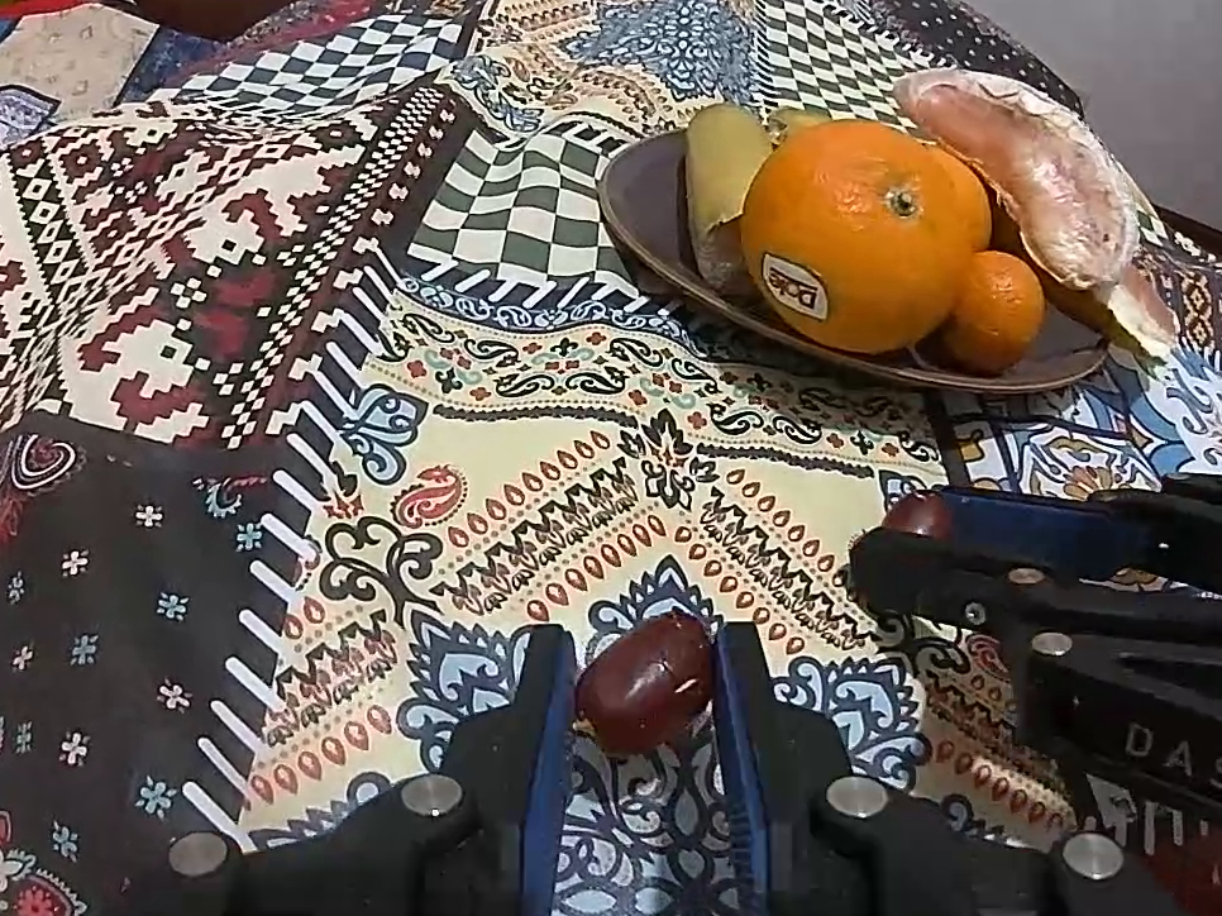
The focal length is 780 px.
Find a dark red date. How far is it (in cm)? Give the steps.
Pixel: (644, 688)
Edges: (589, 728), (710, 645)
Size in pixels = sqrt((710 - 589)^2 + (728 - 645)^2) = 147 px
True size ≈ 2.3 cm
Depth = focal length * true size / size in pixels = 780 * 2.3 / 147 = 12.2 cm
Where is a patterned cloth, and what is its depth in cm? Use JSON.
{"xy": [271, 386], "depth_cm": 16.1}
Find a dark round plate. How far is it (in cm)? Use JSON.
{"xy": [644, 209], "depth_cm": 25.6}
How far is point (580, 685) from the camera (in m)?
0.115
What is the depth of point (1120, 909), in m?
0.055
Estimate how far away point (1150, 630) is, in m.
0.110
